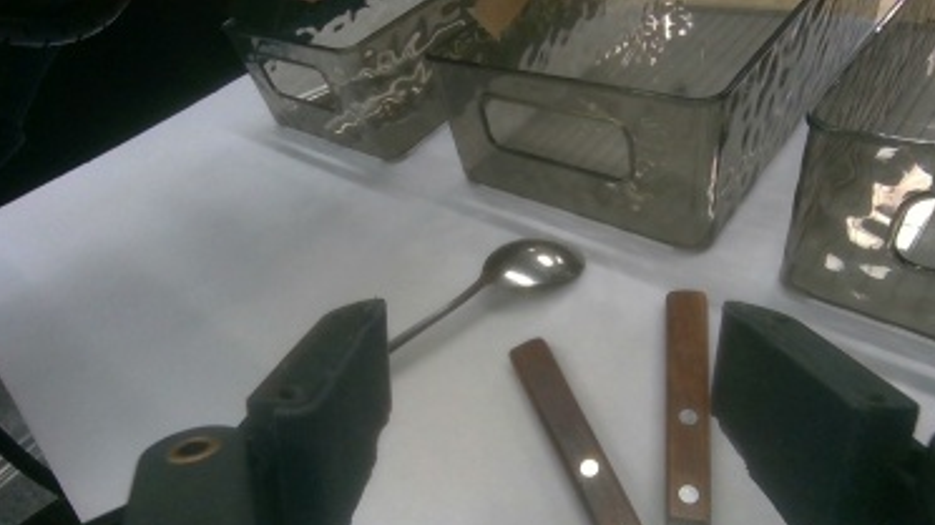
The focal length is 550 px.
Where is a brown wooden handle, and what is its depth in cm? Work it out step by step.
Position in the image: (586, 463)
Opposite edges: (569, 472), (605, 454)
Size in pixels = √((605 − 569)² + (472 − 454)²) = 40 px
Actual size ≈ 1.3 cm
Depth = focal length × actual size / size in pixels = 550 × 1.3 / 40 = 17.9 cm
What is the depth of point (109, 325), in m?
0.301
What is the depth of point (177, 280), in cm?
31.8
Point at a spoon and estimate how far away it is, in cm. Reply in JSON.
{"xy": [531, 265], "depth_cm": 25.3}
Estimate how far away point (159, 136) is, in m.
0.460
